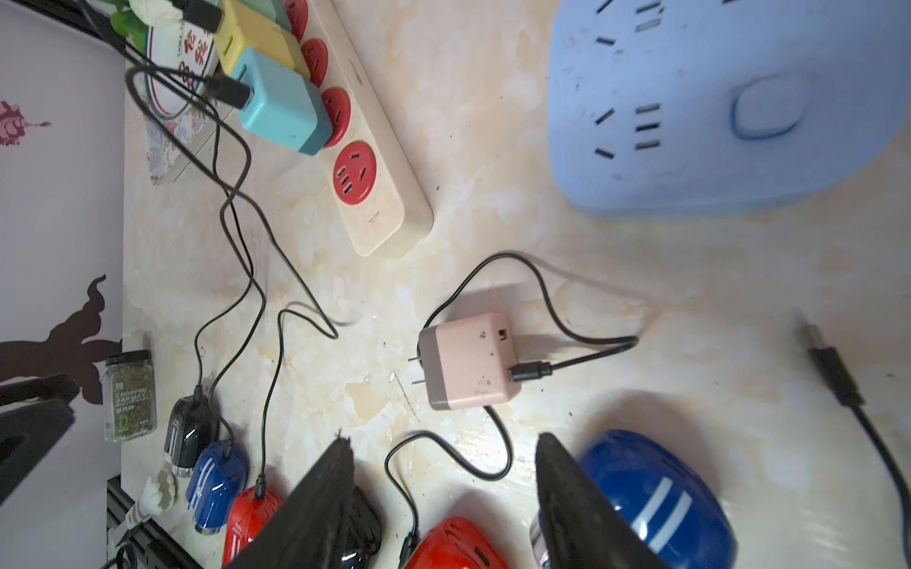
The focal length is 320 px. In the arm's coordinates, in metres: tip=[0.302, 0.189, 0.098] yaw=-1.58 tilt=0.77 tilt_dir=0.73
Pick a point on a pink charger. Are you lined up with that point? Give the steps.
Pink charger: pixel (468, 362)
Where the gripper would land if lowered straight down: (536, 388)
Offset right in the picture: about -0.024 m
Offset up in the picture: about 0.015 m
Picture right, in the arm's axes = (cos(yaw), sin(yaw)) = (cos(-1.58), sin(-1.58)) = (-0.009, -1.000)
Picture up, in the arm's axes = (-sin(yaw), cos(yaw)) = (1.000, -0.009)
Move = offset right * picture right + offset up * picture up = -0.024 * (-0.009, -1.000) + 0.015 * (1.000, -0.009) = (0.015, 0.024) m
Goal = tip + move = (0.302, 0.189) + (0.015, 0.024) = (0.317, 0.213) m
Length of the move = sqrt(0.015^2 + 0.024^2) = 0.028 m
Lined up (within 0.02 m)? 0.028 >= 0.02, so no
